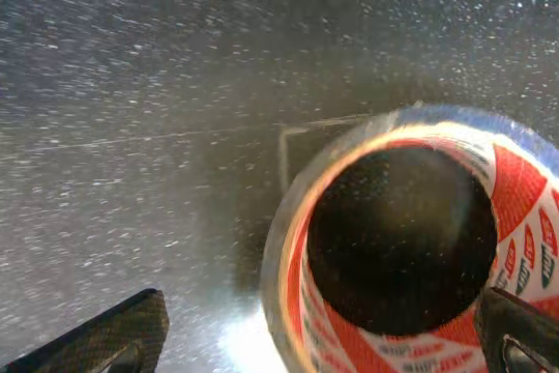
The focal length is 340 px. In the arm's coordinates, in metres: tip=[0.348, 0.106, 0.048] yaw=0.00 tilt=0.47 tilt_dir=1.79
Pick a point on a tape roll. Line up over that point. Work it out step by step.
Tape roll: at (552, 263)
Going straight down, the gripper lands at: (333, 261)
Gap right in the picture ≈ 0.061 m
Gap up in the picture ≈ 0.013 m
Picture right, in the arm's axes = (cos(yaw), sin(yaw)) = (cos(0.00), sin(0.00)) = (1.000, 0.000)
Picture up, in the arm's axes = (-sin(yaw), cos(yaw)) = (0.000, 1.000)
Move = gap right × picture right + gap up × picture up = 0.061 × (1.000, 0.000) + 0.013 × (0.000, 1.000) = (0.061, 0.013) m
Goal = tip + move = (0.348, 0.106) + (0.061, 0.013) = (0.409, 0.119) m
Length of the move = √(0.061² + 0.013²) = 0.062 m
Lined up before the move (within 0.02 m)? 0.062 ≥ 0.02, so no
